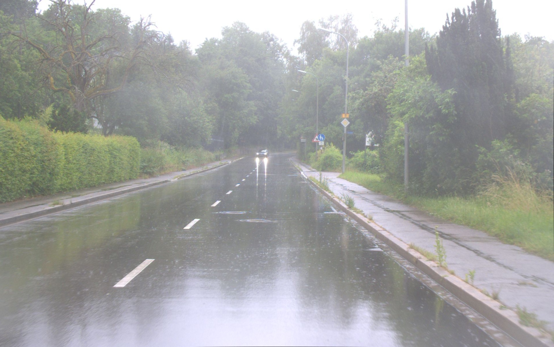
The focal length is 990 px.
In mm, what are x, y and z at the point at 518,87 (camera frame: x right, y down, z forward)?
(6359, -2137, 25893)

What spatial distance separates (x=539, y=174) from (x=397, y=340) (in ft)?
57.1

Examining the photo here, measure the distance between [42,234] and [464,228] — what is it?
49.9 ft

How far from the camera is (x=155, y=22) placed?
62.1 metres

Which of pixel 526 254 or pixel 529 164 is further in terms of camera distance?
pixel 529 164

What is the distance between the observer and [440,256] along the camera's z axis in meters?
13.7

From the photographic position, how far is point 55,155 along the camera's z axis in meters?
31.3

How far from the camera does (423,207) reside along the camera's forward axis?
86.3ft

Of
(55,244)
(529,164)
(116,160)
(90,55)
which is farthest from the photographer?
(90,55)

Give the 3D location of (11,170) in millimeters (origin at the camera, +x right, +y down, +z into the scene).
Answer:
(-7022, 1, 26371)

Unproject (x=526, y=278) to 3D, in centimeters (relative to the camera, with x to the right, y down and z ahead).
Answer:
(299, 129, 1178)

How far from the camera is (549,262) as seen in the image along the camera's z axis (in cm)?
1410

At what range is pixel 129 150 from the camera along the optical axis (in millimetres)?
46345

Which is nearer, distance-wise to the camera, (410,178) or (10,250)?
(10,250)

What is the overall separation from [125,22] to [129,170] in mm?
19035

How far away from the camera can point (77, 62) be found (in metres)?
57.9

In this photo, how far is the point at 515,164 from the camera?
25.1 meters

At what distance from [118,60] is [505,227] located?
47623 millimetres

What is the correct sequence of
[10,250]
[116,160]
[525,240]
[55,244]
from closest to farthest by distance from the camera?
[525,240], [10,250], [55,244], [116,160]

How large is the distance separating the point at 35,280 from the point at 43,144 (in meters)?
4.05

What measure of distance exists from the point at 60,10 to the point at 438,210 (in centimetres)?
4171

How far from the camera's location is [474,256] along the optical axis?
1401 centimetres

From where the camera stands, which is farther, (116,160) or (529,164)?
(116,160)
